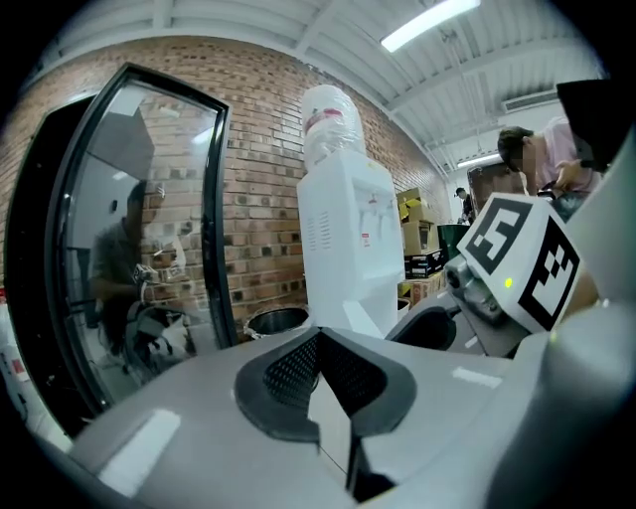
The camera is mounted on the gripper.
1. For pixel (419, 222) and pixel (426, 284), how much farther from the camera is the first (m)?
About 0.165 metres
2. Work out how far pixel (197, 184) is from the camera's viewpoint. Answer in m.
About 0.289 metres
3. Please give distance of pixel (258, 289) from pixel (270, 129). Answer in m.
About 0.874 metres
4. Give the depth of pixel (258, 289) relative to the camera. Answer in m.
About 0.635 metres
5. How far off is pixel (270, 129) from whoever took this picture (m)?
About 0.691 metres
